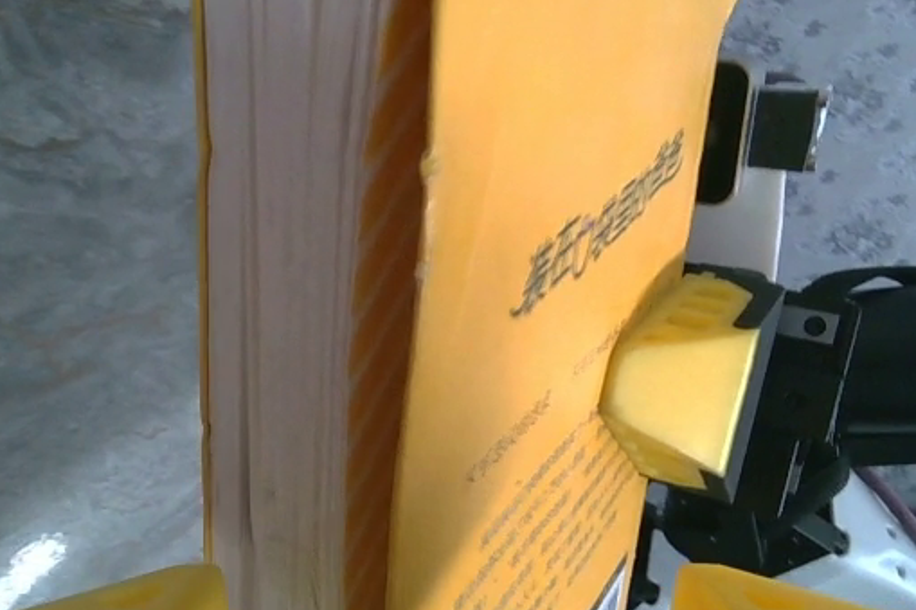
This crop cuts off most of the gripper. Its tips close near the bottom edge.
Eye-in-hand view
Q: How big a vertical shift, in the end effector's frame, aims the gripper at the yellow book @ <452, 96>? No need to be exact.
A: Nudge it 0.06 m up.
